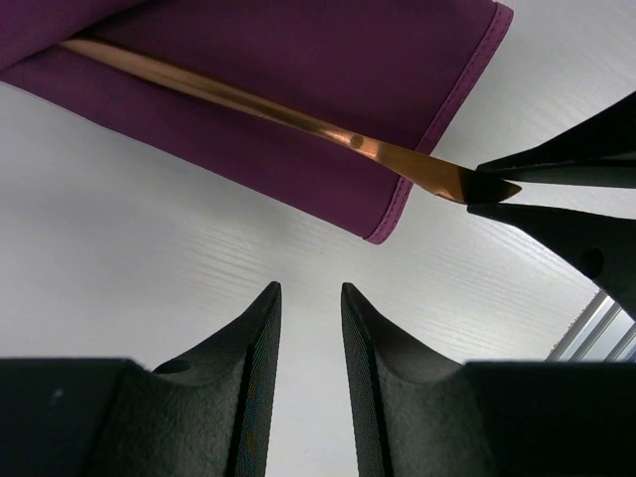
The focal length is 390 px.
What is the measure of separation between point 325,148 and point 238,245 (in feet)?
0.210

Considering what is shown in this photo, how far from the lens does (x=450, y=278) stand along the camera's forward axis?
0.227 meters

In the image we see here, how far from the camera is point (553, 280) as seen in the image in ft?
0.800

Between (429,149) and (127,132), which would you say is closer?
(127,132)

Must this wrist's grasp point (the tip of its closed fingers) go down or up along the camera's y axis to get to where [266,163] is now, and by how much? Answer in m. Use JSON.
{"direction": "up", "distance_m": 0.051}

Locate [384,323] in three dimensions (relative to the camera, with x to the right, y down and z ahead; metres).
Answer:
(0.017, 0.021, 0.101)

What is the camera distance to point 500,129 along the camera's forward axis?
0.196 metres

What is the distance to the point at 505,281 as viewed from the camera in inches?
9.28

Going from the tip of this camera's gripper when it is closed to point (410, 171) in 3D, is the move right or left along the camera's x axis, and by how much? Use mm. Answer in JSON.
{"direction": "right", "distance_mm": 39}

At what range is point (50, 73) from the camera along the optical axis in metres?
0.146

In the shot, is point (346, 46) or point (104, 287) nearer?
point (346, 46)

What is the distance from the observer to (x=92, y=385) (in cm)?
3.2

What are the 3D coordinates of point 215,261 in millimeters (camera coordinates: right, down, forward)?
(-51, 10, 193)

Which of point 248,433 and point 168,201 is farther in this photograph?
point 168,201

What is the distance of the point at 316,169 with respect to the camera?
0.568ft

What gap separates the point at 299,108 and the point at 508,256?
152mm

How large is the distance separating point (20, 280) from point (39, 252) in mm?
17

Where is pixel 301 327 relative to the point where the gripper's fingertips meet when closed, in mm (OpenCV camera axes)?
(-6, 30, 69)

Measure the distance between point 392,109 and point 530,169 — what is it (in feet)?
0.214

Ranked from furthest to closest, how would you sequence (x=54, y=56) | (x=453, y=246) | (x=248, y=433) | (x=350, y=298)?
1. (x=453, y=246)
2. (x=54, y=56)
3. (x=350, y=298)
4. (x=248, y=433)

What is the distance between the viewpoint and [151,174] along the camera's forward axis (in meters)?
0.171

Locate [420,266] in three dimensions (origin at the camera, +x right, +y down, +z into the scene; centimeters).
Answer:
(5.7, 1.5, 21.9)

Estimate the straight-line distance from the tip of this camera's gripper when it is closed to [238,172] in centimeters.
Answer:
6.0

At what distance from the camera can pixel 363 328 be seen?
9.5 cm

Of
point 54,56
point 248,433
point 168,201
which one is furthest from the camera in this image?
point 168,201

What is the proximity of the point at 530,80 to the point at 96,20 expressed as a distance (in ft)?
0.624

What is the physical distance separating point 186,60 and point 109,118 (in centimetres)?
4.0
